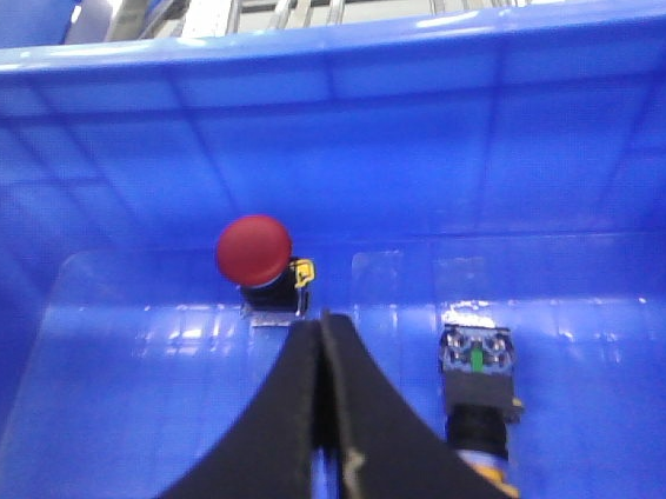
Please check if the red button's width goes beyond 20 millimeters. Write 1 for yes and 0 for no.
1
